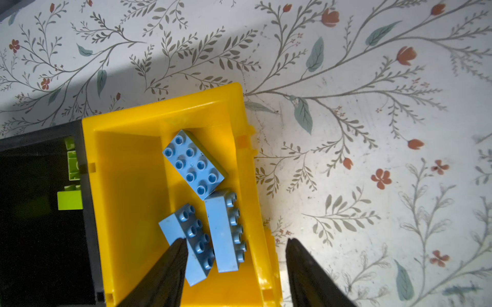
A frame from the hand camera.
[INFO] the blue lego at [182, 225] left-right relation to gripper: left
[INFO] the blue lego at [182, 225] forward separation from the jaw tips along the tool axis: 0.053 m
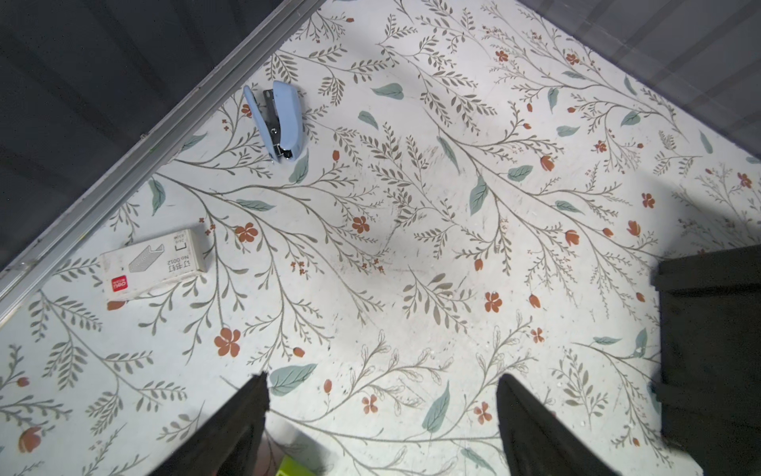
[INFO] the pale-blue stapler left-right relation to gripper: left
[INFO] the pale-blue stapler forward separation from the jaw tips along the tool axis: 0.160 m
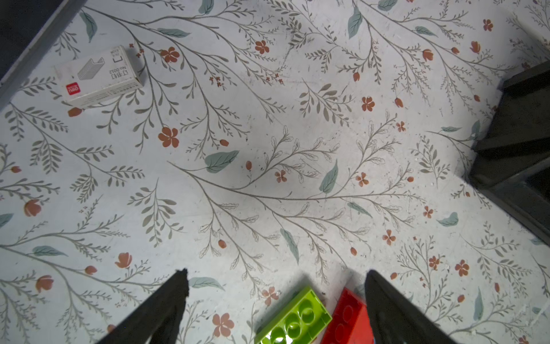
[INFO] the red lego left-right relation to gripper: right
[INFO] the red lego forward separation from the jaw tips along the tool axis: 0.025 m
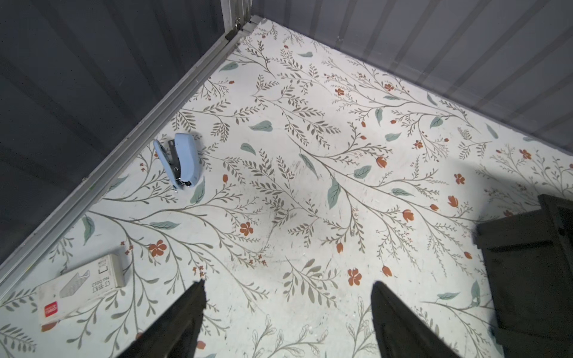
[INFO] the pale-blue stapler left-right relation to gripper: left
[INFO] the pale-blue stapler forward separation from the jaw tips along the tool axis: 0.137 m
